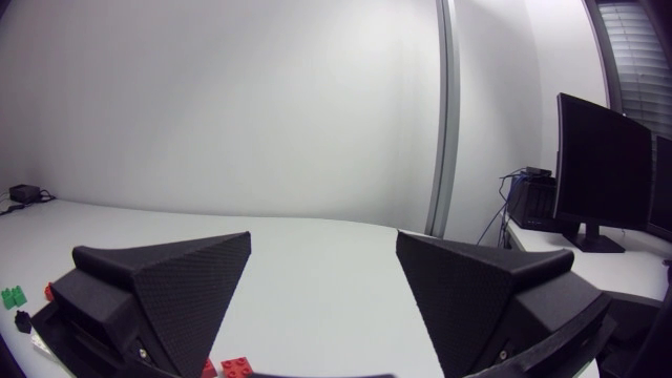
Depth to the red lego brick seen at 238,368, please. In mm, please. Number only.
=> 183
